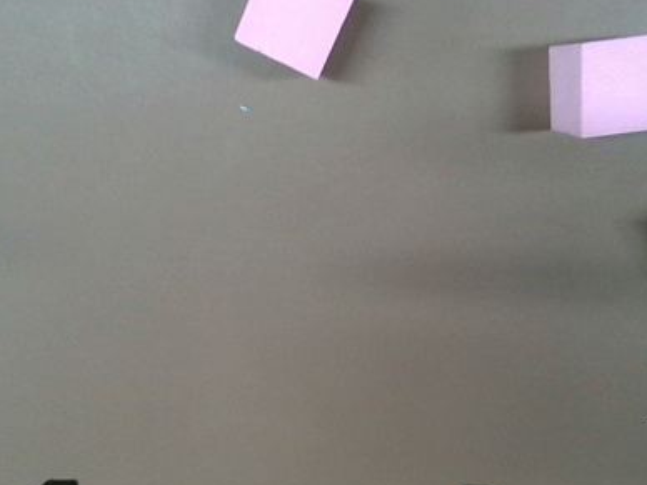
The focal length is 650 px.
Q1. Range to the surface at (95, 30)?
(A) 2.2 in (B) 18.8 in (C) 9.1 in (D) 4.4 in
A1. (B) 18.8 in

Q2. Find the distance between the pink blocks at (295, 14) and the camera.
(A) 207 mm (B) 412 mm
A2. (B) 412 mm

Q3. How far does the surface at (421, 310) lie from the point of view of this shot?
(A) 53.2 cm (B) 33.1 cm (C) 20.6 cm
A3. (A) 53.2 cm

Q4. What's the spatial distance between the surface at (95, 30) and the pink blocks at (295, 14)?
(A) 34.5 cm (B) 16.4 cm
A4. (B) 16.4 cm

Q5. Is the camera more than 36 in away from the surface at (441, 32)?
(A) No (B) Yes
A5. (A) No

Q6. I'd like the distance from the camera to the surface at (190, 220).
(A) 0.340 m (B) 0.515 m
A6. (B) 0.515 m

